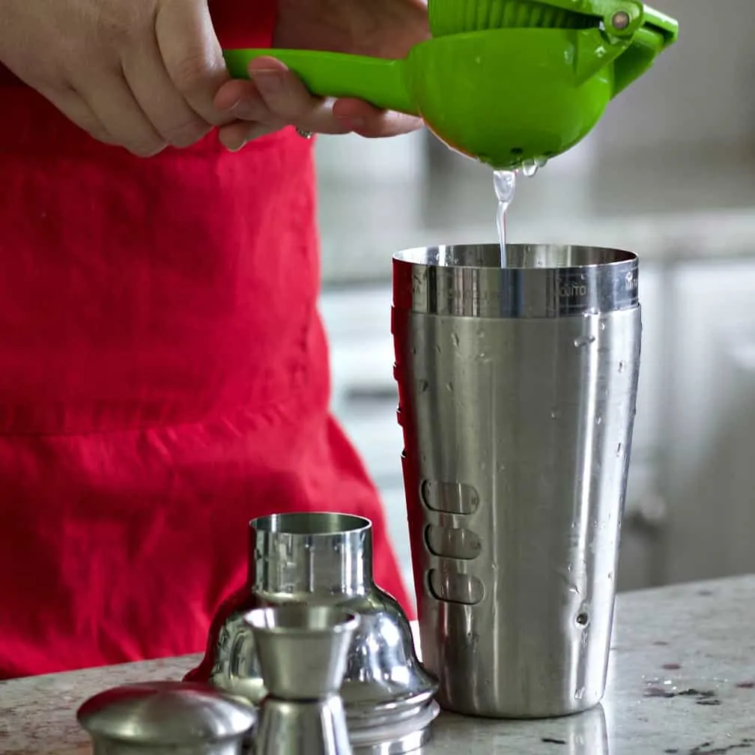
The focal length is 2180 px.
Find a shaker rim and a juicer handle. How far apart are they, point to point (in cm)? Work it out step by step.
Shaker rim: pixel (514, 254), depth ≈ 83.3 cm
Juicer handle: pixel (338, 75), depth ≈ 84.2 cm
Offset across the image ≈ 9.7 cm
Depth offset = 84.2 - 83.3 = 0.9 cm
Distance = √(offset across the image² + depth offset²) = √(9.7² + 0.9²) = 9.7 cm
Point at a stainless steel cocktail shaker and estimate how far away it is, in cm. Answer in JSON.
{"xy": [517, 464], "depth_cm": 76.9}
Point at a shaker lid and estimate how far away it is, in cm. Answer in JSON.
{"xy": [165, 715], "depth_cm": 67.1}
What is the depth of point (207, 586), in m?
1.02
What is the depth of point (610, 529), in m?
0.79
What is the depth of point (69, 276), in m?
0.98
